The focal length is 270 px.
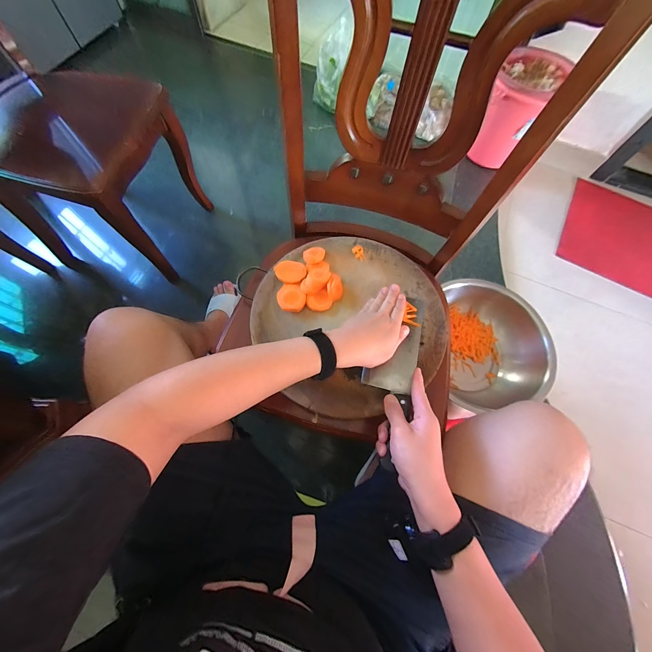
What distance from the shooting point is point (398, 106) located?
397 millimetres

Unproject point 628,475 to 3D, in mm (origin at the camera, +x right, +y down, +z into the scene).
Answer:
(1232, 608, 1116)

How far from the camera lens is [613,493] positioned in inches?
44.76

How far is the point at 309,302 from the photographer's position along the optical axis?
1.596ft

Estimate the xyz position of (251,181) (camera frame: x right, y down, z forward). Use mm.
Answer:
(-422, -825, 1561)

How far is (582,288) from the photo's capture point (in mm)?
1232

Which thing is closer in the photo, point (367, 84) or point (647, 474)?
point (367, 84)

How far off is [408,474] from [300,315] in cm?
29.2

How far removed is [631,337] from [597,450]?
1.592 feet

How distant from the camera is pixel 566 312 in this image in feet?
3.807

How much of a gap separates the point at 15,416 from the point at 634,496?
206.2 centimetres

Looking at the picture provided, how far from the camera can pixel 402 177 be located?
48.2cm

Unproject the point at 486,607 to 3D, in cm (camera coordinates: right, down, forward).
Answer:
(16.3, 28.7, 28.0)

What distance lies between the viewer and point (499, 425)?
1.353 feet

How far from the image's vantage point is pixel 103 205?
26.83 inches

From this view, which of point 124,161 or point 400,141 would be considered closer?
point 400,141

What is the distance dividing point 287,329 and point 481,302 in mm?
540

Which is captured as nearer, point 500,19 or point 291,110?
point 500,19

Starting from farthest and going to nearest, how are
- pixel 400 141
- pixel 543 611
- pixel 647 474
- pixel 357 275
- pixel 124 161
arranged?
pixel 647 474, pixel 543 611, pixel 124 161, pixel 357 275, pixel 400 141

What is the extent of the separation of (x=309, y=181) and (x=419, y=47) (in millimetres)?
246

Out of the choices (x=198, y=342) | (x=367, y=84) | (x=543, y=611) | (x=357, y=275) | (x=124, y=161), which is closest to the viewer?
(x=367, y=84)

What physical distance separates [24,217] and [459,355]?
5.514ft

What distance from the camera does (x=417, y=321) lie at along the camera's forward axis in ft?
1.581
